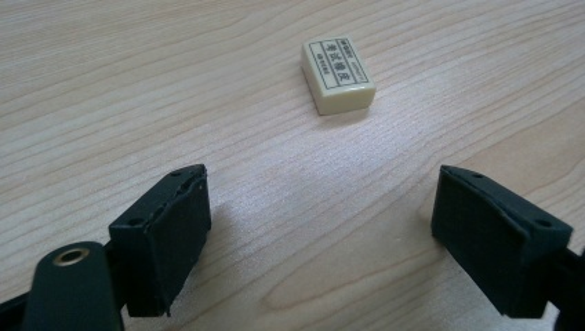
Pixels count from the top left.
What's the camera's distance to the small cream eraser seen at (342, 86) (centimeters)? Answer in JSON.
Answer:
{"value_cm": 11.8}
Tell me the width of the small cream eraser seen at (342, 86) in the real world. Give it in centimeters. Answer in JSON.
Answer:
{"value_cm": 2.4}
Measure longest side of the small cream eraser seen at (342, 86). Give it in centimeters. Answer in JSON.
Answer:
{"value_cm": 3.4}
